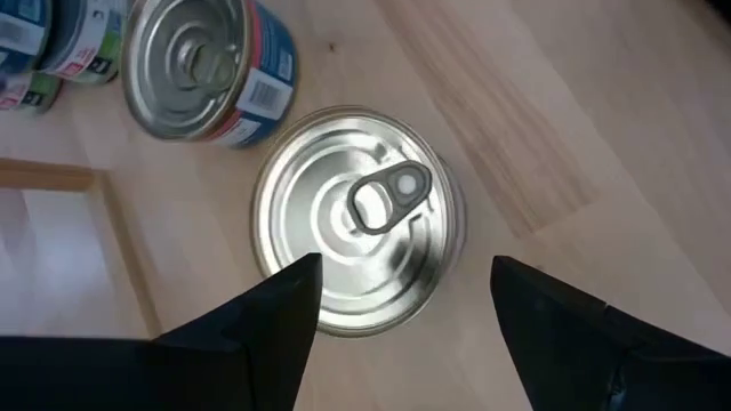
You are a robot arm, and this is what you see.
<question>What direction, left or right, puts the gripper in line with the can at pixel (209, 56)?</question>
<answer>left</answer>
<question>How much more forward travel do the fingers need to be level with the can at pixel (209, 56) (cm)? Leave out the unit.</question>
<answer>9</answer>
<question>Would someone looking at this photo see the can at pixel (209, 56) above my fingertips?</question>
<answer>yes</answer>
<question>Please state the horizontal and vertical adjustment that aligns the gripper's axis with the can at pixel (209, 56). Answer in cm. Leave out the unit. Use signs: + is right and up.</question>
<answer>[-8, 6]</answer>
